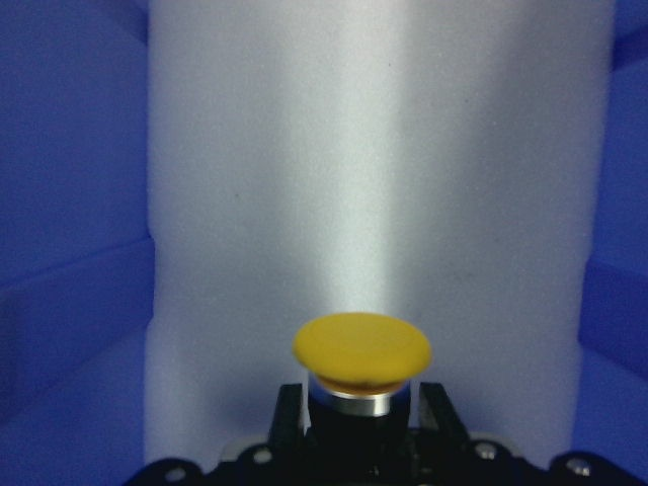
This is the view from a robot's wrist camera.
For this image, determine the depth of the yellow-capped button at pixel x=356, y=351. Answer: About 0.139 m.
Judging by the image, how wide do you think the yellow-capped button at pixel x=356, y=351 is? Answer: Approximately 0.042 m.
